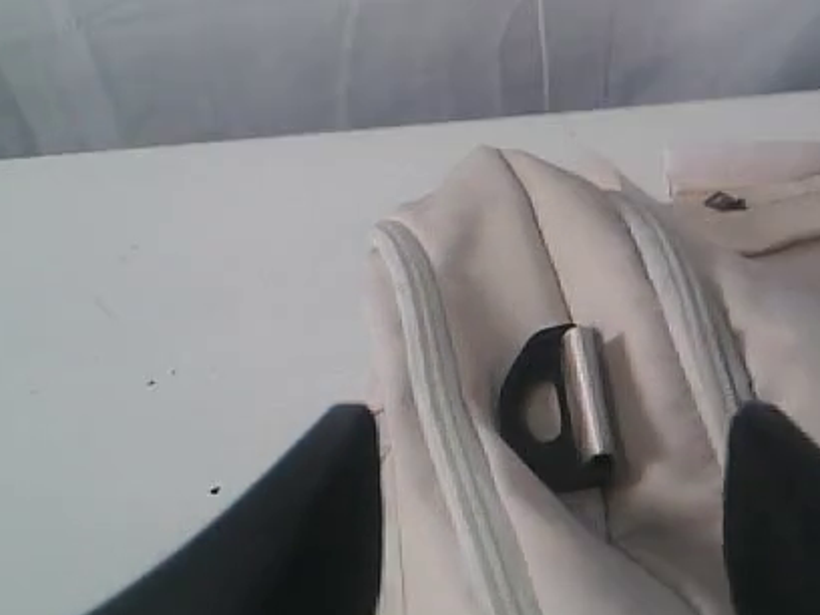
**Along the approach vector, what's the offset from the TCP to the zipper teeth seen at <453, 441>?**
126 mm

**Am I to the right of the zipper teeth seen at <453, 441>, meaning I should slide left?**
Yes

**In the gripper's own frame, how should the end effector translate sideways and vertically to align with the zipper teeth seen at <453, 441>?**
Left 25 mm, then down 79 mm

